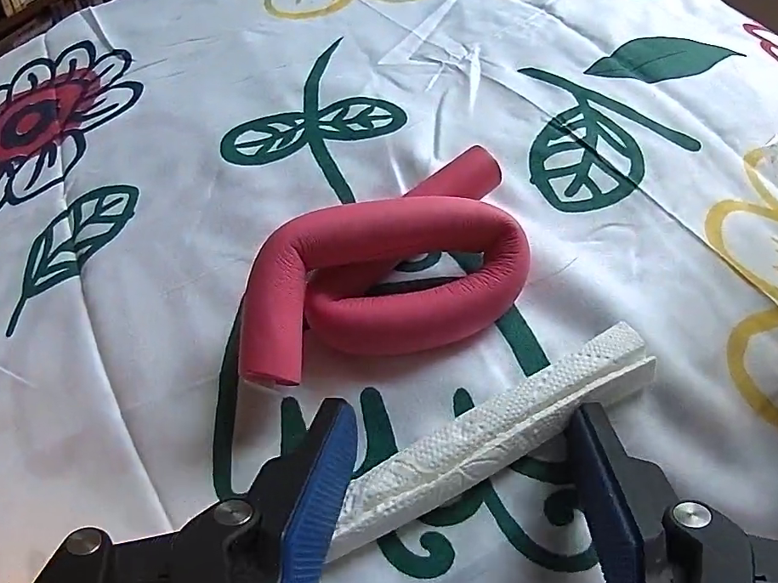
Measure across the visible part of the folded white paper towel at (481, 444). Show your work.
Physical size ≈ 1.5 cm
Endpoints: (463, 413), (498, 472)
Size in pixels = √((498 − 463)² + (472 − 413)²) = 69 px
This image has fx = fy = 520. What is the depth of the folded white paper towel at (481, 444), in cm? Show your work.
Depth = focal length × physical size ÷ size in pixels = 520 × 1.5 ÷ 69 = 11.3 cm
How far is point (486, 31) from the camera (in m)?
0.235
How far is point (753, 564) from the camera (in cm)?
6.2
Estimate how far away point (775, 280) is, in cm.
15.3
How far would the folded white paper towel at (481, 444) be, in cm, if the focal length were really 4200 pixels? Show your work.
Depth = focal length × physical size ÷ size in pixels = 4200 × 1.5 ÷ 69 = 91.3 cm
